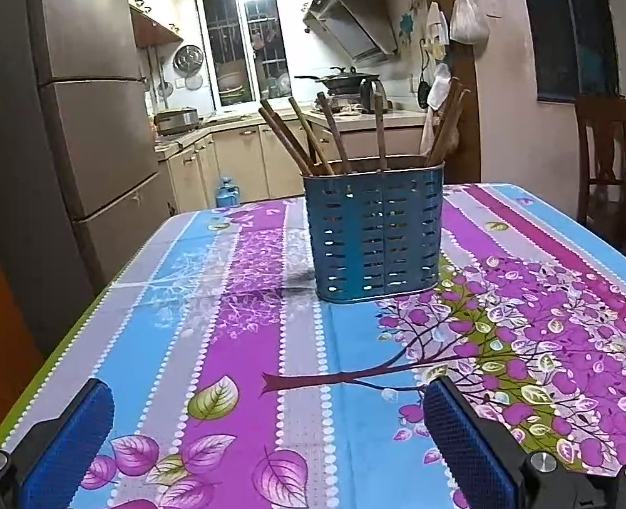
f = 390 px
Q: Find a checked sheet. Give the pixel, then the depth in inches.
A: checked sheet not found
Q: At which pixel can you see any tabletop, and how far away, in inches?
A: x=305, y=467, 9.2 inches
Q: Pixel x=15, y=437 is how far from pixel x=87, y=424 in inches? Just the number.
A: 11.3
